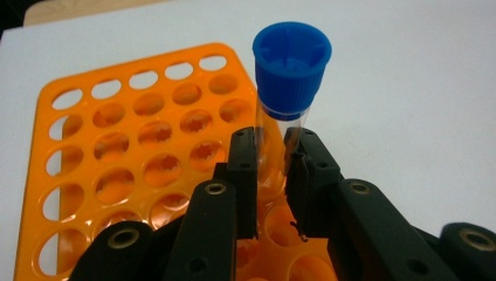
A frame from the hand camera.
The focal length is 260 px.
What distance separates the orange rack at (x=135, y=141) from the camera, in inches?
5.3
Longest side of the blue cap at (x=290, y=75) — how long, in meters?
0.020
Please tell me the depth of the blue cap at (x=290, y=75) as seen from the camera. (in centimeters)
4.8
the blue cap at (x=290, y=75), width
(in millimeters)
13
